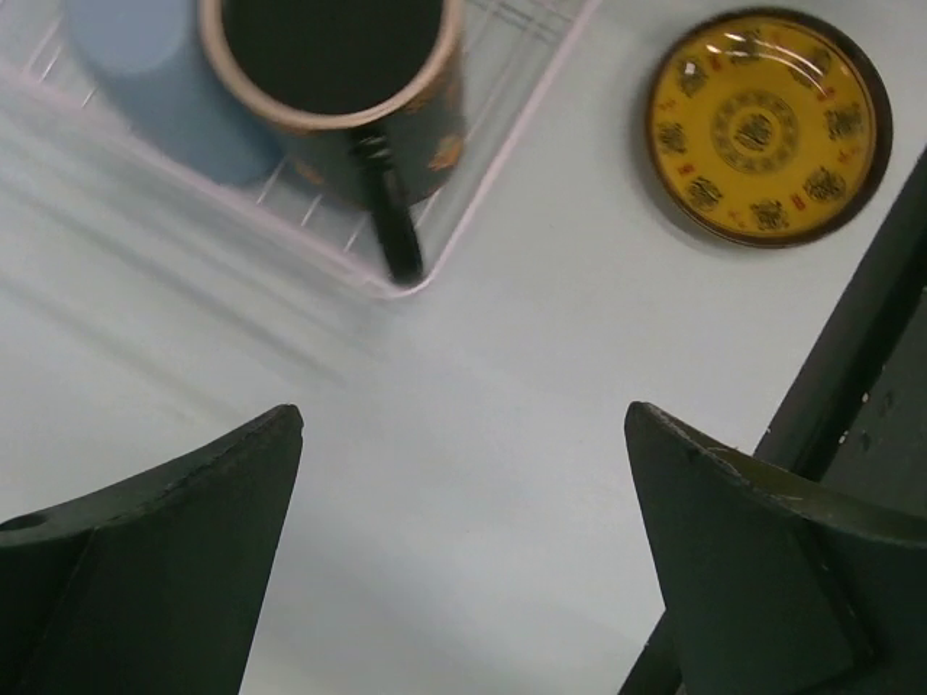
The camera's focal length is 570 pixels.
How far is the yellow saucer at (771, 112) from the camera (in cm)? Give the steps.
Physical size ≈ 14.2 cm
Edge pixels: (648, 127), (891, 127)
Apparent size = 891 − 648 = 243 px
Depth = focal length × physical size ÷ apparent size = 570 × 14.2 ÷ 243 = 33.3 cm
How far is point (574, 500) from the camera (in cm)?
33.7
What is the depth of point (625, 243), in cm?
34.6
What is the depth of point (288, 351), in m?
0.337
